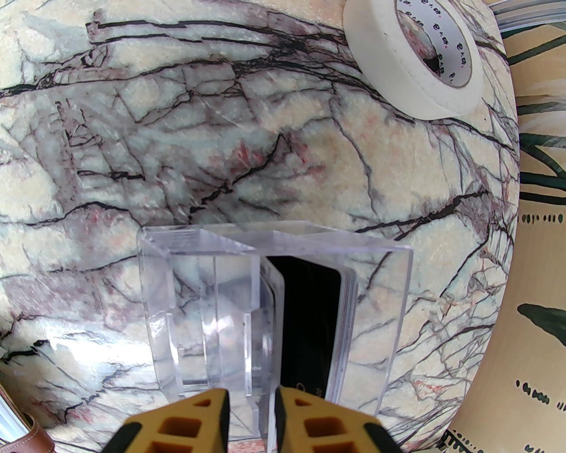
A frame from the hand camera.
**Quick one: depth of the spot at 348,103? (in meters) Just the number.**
0.164

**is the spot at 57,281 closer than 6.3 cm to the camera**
No.

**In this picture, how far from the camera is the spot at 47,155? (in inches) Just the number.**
5.0

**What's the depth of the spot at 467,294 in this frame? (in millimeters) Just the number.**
223

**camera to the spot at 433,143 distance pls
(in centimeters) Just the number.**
18.5

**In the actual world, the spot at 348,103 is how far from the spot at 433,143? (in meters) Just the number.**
0.081

